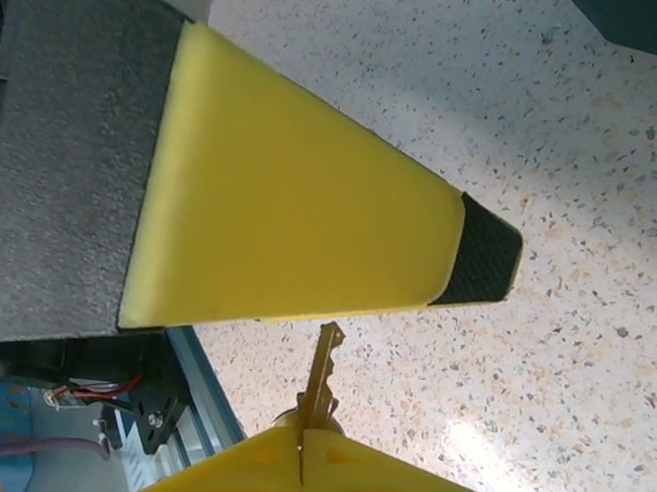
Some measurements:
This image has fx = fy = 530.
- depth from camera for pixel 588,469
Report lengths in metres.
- Its depth is about 0.186 metres.
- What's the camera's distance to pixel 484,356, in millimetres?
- That's 228 millimetres.
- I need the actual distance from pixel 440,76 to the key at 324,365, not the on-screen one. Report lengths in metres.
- It comes to 0.232 metres.
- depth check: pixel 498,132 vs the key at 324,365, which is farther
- pixel 498,132
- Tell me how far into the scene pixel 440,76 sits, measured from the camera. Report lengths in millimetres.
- It's 293 millimetres away.
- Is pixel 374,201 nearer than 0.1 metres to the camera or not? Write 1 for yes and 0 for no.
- 1
